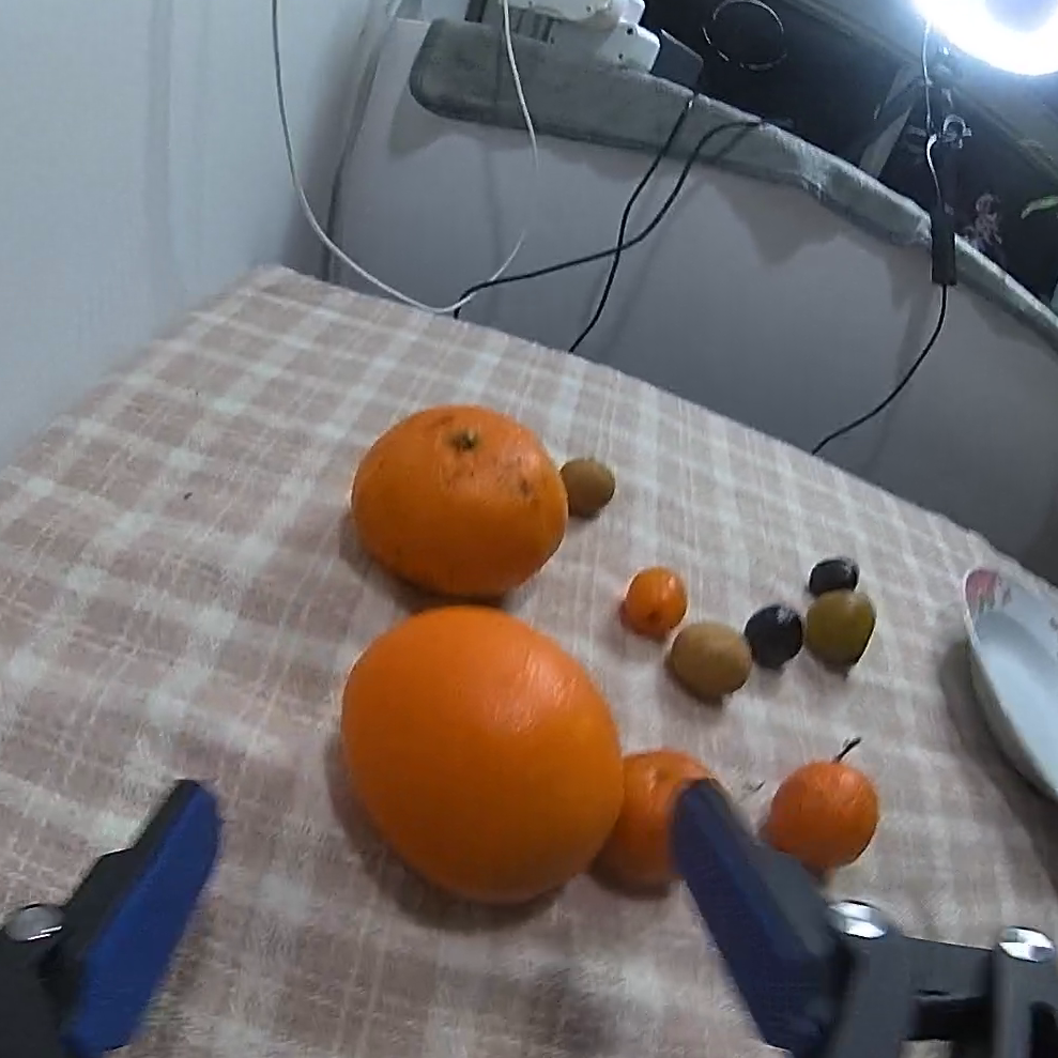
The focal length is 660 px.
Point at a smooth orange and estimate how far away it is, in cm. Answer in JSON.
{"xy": [633, 857], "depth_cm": 16.0}
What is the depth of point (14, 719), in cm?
16.0
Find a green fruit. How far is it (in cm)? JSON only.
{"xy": [842, 619], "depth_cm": 24.6}
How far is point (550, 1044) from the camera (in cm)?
13.8
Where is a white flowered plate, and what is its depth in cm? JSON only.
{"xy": [1008, 639], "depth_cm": 29.7}
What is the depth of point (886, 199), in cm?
35.6
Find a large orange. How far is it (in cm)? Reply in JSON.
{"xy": [479, 740], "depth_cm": 13.3}
